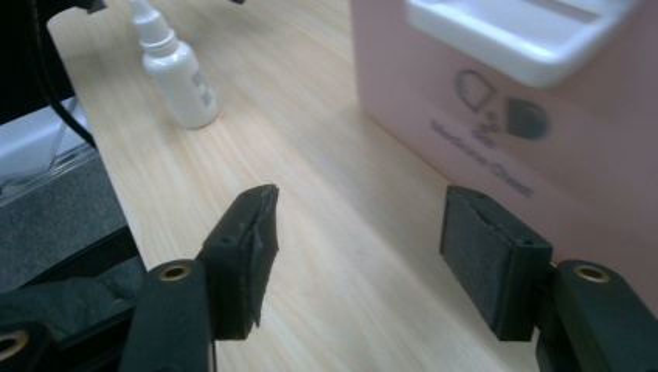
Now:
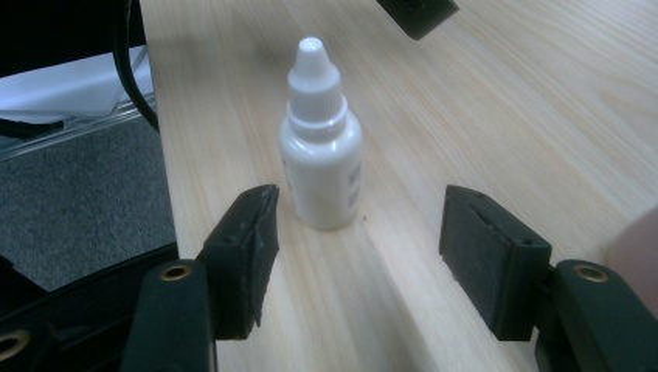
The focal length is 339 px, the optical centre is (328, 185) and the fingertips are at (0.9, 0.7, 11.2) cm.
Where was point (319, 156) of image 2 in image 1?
[168, 64]
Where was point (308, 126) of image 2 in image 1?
[152, 45]
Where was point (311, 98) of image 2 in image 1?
[147, 27]
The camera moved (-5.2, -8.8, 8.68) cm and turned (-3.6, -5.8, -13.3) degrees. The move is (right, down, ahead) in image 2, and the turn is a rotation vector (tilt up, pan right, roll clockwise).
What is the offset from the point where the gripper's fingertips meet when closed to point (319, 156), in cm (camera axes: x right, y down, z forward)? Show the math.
In image 1: (168, 64)
Lens distortion: small
Without the rotation = (168, 64) rotated by (3.6, 5.8, 13.3) degrees = (238, 15)
Shift in y = 15 − 156 = -141 px
Pixels from centre = 15 − 185 = -170 px
Depth = (focal length × move down − pixels from centre × move ahead) ÷ shift = (339 × (-8.8) − (-170) × 8.68) ÷ (-141) = (-2983.2 − (-1475.6)) ÷ (-141) = -1507.6 ÷ (-141) = 10.7 cm
Right of the camera = (x − centre x) × depth ÷ focal length = (319 − 328) × 10.7 ÷ 339 = -0.3 cm
Down from the camera = (y − centre y) × depth ÷ focal length = (156 − 185) × 10.7 ÷ 339 = -0.9 cm
Offset = (right, down, depth) − fingertips = (-0.3, -0.9, 10.7) − (0.9, 0.7, 11.2) = (-1.2, -1.6, -0.5) cm
Is that point where the fingertips would close? maybe
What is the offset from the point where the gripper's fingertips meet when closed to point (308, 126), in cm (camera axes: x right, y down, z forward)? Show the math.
In image 1: (152, 45)
Lens distortion: small
Without the rotation = (152, 45) rotated by (3.6, 5.8, 13.3) degrees = (227, -7)
Shift in y = -7 − 126 = -133 px
Pixels from centre = -7 − 185 = -192 px
Depth = (focal length × move down − pixels from centre × move ahead) ÷ shift = (339 × (-8.8) − (-192) × 8.68) ÷ (-133) = (-2983.2 − (-1666.56)) ÷ (-133) = -1316.64 ÷ (-133) = 9.9 cm
Right of the camera = (x − centre x) × depth ÷ focal length = (308 − 328) × 9.9 ÷ 339 = -0.6 cm
Down from the camera = (y − centre y) × depth ÷ focal length = (126 − 185) × 9.9 ÷ 339 = -1.7 cm
Offset = (right, down, depth) − fingertips = (-0.6, -1.7, 9.9) − (0.9, 0.7, 11.2) = (-1.5, -2.4, -1.3) cm
Is that point where the fingertips would close? no
